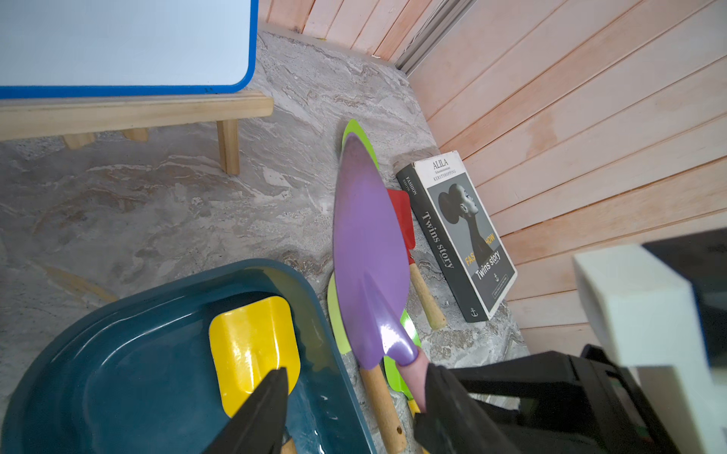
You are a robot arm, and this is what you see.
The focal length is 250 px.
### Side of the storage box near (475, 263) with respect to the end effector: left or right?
right

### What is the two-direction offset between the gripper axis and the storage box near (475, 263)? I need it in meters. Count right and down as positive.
0.205, 0.156

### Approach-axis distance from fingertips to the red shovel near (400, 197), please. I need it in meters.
0.327

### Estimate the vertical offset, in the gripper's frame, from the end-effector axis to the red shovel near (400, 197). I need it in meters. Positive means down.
0.051

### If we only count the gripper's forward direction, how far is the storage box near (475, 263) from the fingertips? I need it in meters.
0.307

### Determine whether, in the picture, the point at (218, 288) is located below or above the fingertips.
above

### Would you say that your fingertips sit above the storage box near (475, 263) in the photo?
no

